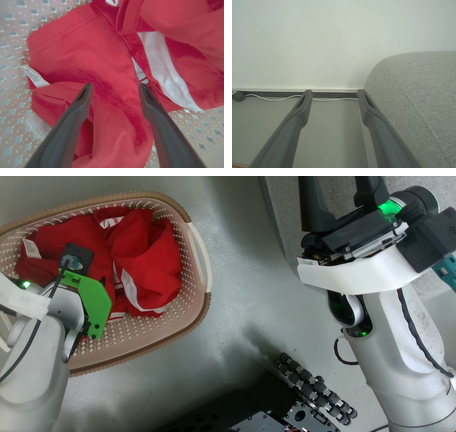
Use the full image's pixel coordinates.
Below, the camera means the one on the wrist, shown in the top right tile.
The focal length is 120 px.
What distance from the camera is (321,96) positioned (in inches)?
23.04

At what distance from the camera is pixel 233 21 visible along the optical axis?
0.361 m

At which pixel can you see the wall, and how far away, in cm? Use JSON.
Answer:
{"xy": [321, 34], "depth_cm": 41.2}

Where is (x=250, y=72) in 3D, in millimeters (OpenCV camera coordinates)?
(-449, -56, 500)

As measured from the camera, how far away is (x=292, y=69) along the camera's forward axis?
19.72 inches

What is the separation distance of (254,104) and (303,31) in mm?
452

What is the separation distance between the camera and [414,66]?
242 millimetres

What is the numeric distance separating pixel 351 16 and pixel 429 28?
264 mm

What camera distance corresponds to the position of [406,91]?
8.04 inches

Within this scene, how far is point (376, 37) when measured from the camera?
0.424m

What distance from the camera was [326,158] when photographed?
379 millimetres

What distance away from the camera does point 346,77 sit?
53.4 centimetres

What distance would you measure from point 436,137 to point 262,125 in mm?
564

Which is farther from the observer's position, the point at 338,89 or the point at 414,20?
the point at 338,89

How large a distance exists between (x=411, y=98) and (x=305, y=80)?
1.490ft

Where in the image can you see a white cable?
(274, 100)

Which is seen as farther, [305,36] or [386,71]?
[305,36]

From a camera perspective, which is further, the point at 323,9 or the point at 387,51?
the point at 387,51

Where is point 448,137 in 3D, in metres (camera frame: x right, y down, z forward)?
(0.116, 0.059, 0.136)
